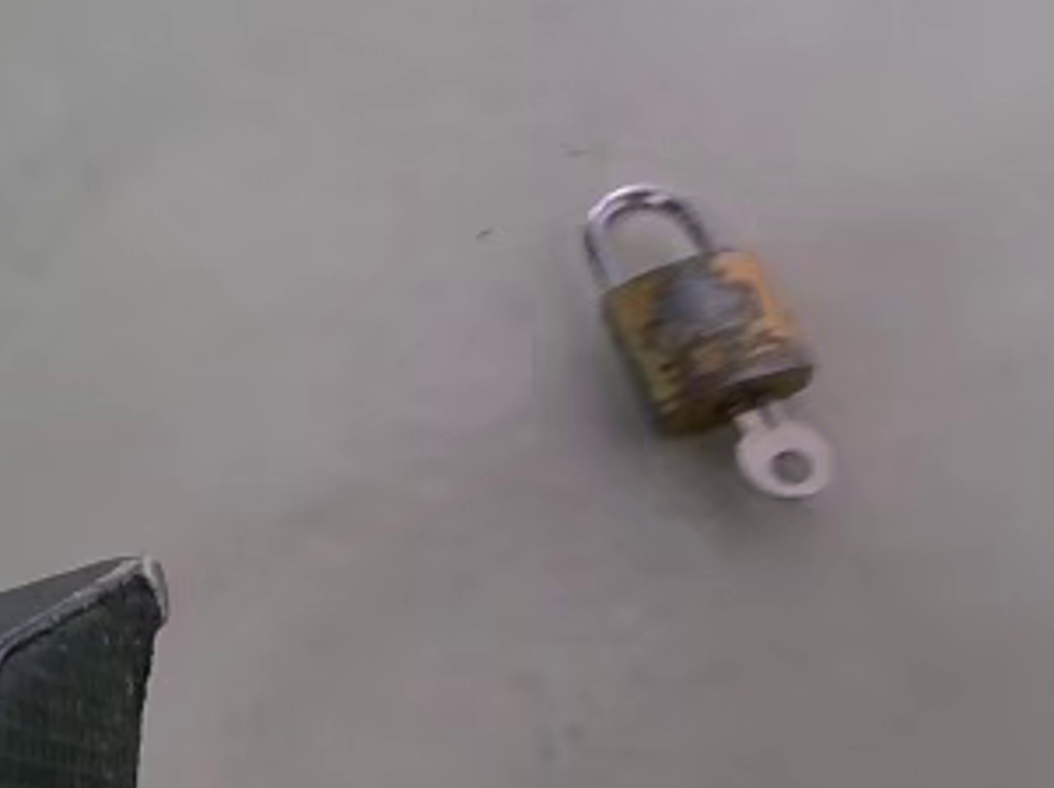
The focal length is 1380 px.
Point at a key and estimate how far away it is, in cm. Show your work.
Pixel: (779, 450)
Edge pixels: (742, 414), (816, 489)
Apparent size = √((816 - 742)² + (489 - 414)²) = 105 px
Physical size ≈ 1.5 cm
Distance = focal length × physical size / apparent size = 1380 × 1.5 / 105 = 19.7 cm
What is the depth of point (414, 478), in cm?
20.5
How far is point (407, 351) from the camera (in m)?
0.216
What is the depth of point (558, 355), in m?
0.214
